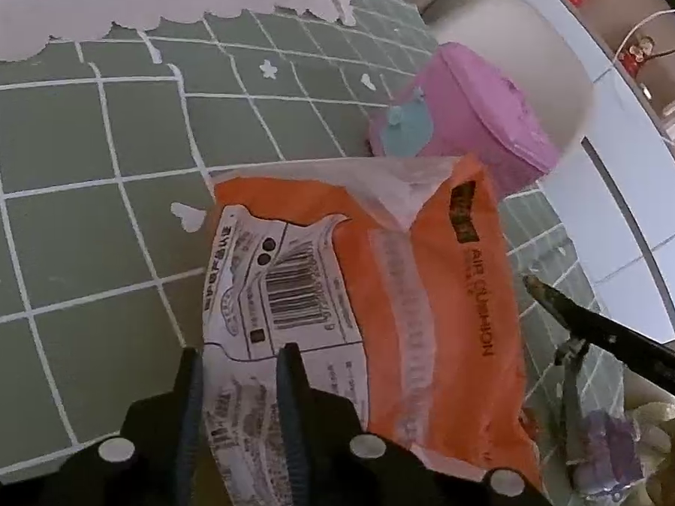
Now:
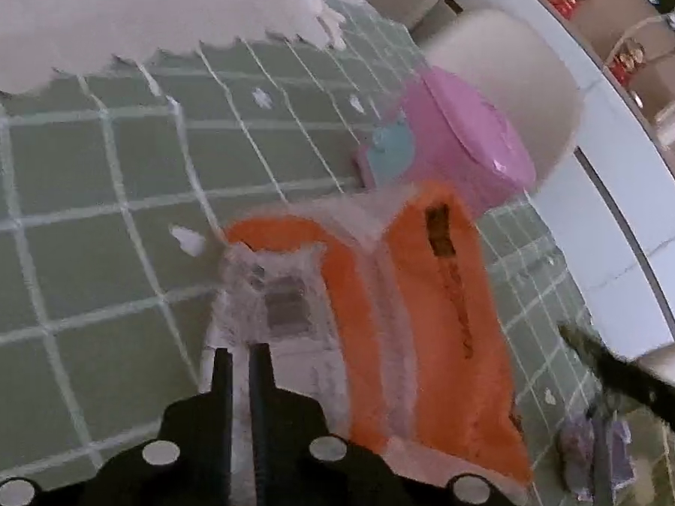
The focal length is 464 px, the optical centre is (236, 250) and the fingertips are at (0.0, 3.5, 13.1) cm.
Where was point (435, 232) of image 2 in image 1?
[458, 212]
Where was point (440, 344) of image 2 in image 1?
[459, 338]
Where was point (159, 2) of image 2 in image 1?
out of view
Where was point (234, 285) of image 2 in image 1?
[234, 261]
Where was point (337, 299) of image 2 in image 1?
[352, 282]
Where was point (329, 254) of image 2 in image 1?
[344, 227]
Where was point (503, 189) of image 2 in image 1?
[523, 171]
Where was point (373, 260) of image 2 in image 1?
[392, 238]
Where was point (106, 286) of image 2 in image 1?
[94, 265]
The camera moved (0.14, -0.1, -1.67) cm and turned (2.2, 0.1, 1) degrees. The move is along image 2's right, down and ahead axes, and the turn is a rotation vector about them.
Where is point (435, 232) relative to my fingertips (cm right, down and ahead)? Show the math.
Match in image 1: (458, 212)
Lens distortion: too large to triangulate
Estimated depth: about 18.4 cm
Right of the camera: about 8.5 cm
Down from the camera: about -0.8 cm
From the fingertips = (right, down, depth) - fingertips = (8.5, -0.8, 18.4) - (0.0, 3.5, 13.1) = (8.5, -4.3, 5.3) cm
Between the fingers? no
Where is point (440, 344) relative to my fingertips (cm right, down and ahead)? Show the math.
Match in image 1: (459, 338)
Lens distortion: too large to triangulate
Estimated depth: about 16.9 cm
Right of the camera: about 8.1 cm
Down from the camera: about 3.7 cm
From the fingertips = (right, down, depth) - fingertips = (8.1, 3.7, 16.9) - (0.0, 3.5, 13.1) = (8.1, 0.2, 3.8) cm
Between the fingers? no
